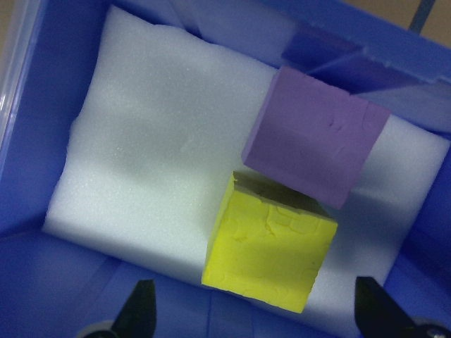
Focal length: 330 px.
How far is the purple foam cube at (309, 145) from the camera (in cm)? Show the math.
Physical size: about 5.6 cm
Edge pixels: (290, 187), (336, 87)
Size in the image = sqrt((336 - 290)^2 + (187 - 87)^2) = 110 px
Depth = focal length * physical size / size in the image = 330 * 5.6 / 110 = 16.8 cm
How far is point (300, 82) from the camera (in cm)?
16.5
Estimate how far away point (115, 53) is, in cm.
22.0
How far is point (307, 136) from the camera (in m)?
0.17
